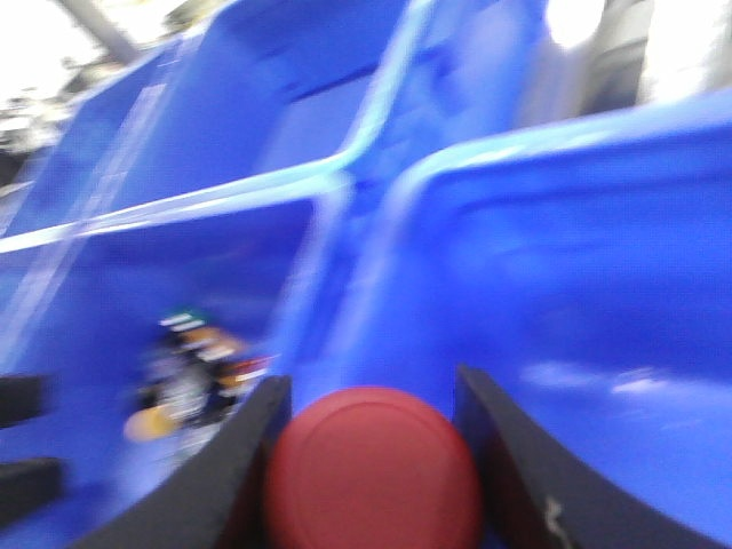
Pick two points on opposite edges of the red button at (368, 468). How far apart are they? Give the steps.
Physical size: about 3.3 cm
Edges: (269, 468), (474, 468)
Apparent size = 474 - 269 = 205 px
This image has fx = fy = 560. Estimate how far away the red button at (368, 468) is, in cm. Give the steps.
Depth = focal length * physical size / apparent size = 560 * 3.3 / 205 = 9.0 cm
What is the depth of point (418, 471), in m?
0.088
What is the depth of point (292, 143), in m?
0.731
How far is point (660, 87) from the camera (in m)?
0.407
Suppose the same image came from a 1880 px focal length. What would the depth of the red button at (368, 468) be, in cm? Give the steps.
Depth = focal length * physical size / apparent size = 1880 * 3.3 / 205 = 30.3 cm
